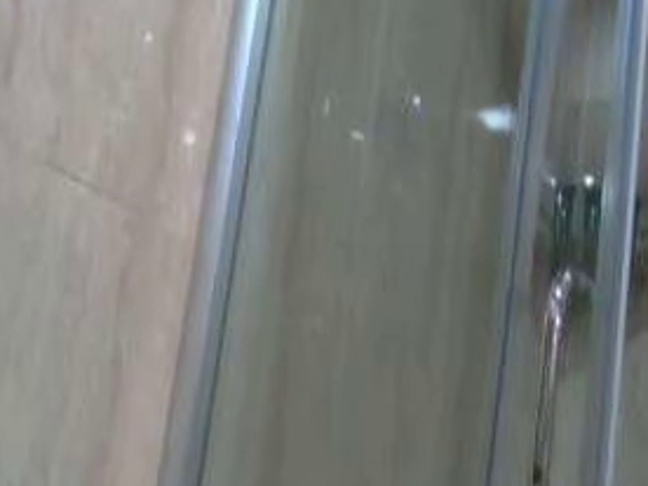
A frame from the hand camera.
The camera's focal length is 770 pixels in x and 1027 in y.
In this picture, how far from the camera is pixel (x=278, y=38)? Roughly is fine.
In camera coordinates, pixel (x=278, y=38) has a depth of 936 mm.

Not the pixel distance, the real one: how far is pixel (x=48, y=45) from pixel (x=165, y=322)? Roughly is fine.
Straight-line distance, pixel (x=48, y=45) to pixel (x=165, y=322): 254 mm.

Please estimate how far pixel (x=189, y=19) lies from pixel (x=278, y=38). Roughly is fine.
A string stretched from pixel (x=189, y=19) to pixel (x=278, y=38) would measure 109 mm.

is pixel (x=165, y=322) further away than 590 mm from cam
Yes

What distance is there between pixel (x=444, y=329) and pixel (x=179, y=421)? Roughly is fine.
From pixel (x=444, y=329) to pixel (x=179, y=421) it is 308 mm.

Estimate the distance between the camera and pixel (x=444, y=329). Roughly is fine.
Pixel (x=444, y=329) sits 700 mm from the camera.

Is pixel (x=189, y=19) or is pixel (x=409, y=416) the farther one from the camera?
Between pixel (x=189, y=19) and pixel (x=409, y=416), the greater distance from the camera belongs to pixel (x=189, y=19).

